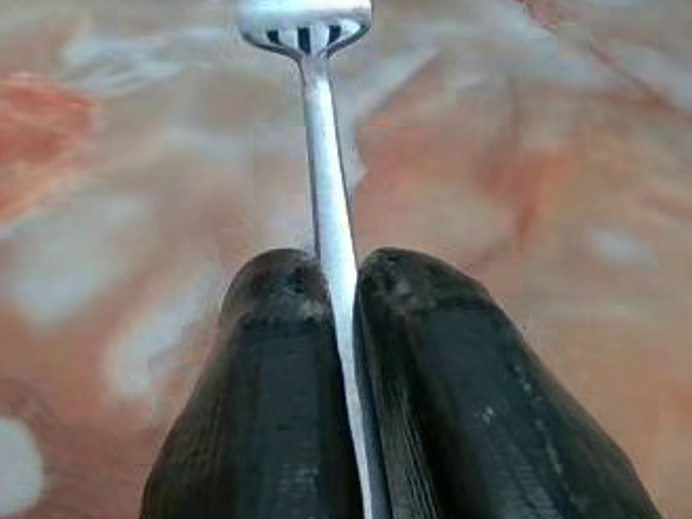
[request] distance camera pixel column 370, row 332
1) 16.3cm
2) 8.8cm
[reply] 2
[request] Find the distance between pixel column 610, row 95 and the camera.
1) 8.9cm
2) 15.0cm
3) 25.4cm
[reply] 3
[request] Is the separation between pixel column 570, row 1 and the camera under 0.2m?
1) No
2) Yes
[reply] 1
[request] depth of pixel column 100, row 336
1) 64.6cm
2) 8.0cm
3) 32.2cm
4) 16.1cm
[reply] 4
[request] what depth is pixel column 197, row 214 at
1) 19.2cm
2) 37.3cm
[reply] 1
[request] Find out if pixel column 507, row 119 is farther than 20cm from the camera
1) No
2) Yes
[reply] 2
